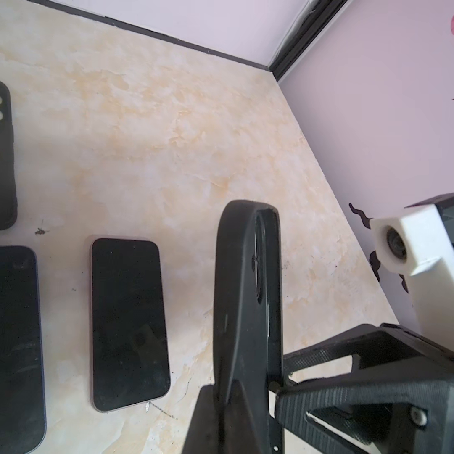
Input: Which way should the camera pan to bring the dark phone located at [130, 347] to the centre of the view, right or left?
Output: left
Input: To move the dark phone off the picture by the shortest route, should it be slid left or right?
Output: left
